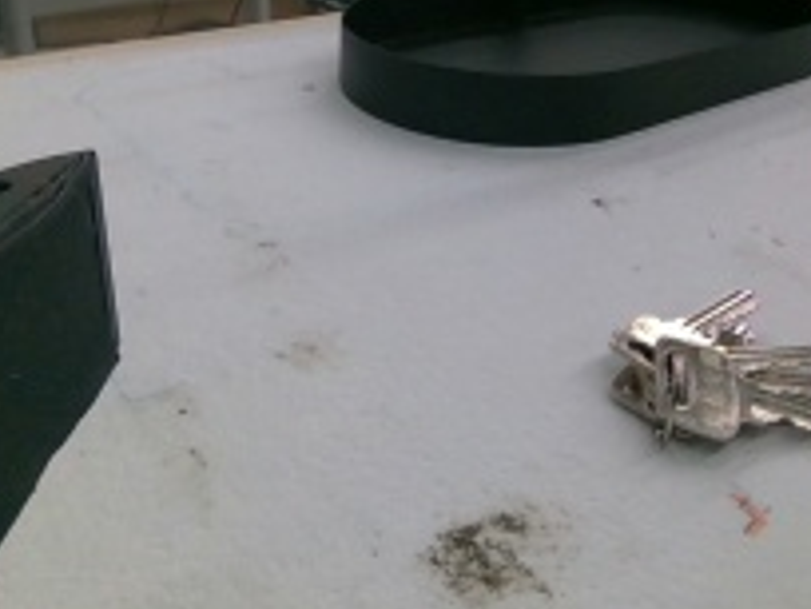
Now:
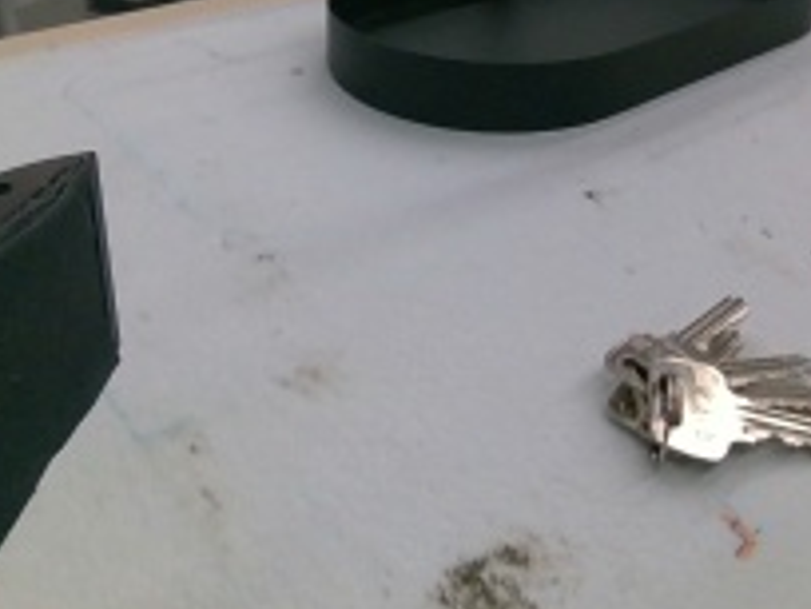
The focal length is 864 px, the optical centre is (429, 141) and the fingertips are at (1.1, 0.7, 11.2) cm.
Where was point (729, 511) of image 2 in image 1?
[737, 490]
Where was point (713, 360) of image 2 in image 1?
[722, 345]
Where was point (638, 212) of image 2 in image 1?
[646, 219]
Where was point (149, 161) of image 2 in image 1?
[155, 158]
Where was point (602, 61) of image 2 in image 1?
[613, 80]
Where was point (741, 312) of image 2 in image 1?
[751, 305]
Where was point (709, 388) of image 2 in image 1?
[716, 368]
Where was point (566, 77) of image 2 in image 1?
[577, 95]
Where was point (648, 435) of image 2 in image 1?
[654, 414]
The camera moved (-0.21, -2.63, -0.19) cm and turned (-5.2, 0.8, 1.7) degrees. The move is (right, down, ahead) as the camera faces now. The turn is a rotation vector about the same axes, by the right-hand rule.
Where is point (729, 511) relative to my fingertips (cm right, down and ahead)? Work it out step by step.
In image 1: (737, 490)
Lens distortion: small
Corrected for the turn = (737, 490) rotated by (5.2, -0.8, -1.7) degrees = (723, 392)
Shift in y = 392 − 511 = -119 px
Pixels from centre = 392 − 141 = 251 px
Depth = (focal length × move down − pixels from centre × move ahead) ÷ shift = (864 × (-2.63) − 251 × (-0.19)) ÷ (-119) = (-2272.32 − (-47.69)) ÷ (-119) = -2224.63 ÷ (-119) = 18.7 cm
Right of the camera = (x − centre x) × depth ÷ focal length = (729 − 429) × 18.7 ÷ 864 = 6.5 cm
Down from the camera = (y − centre y) × depth ÷ focal length = (511 − 141) × 18.7 ÷ 864 = 8.0 cm
Offset = (right, down, depth) − fingertips = (6.5, 8.0, 18.7) − (1.1, 0.7, 11.2) = (5.4, 7.3, 7.5) cm
Between the fingers? no
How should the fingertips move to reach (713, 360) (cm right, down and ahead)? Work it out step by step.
In image 1: (722, 345)
Lens distortion: small
Corrected for the turn = (722, 345) rotated by (5.2, -0.8, -1.7) degrees = (709, 255)
Shift in y = 255 − 360 = -105 px
Pixels from centre = 255 − 141 = 114 px
Depth = (focal length × move down − pixels from centre × move ahead) ÷ shift = (864 × (-2.63) − 114 × (-0.19)) ÷ (-105) = (-2272.32 − (-21.66)) ÷ (-105) = -2250.66 ÷ (-105) = 21.4 cm
Right of the camera = (x − centre x) × depth ÷ focal length = (713 − 429) × 21.4 ÷ 864 = 7.0 cm
Down from the camera = (y − centre y) × depth ÷ focal length = (360 − 141) × 21.4 ÷ 864 = 5.4 cm
Offset = (right, down, depth) − fingertips = (7.0, 5.4, 21.4) − (1.1, 0.7, 11.2) = (5.9, 4.7, 10.2) cm
Between the fingers? no
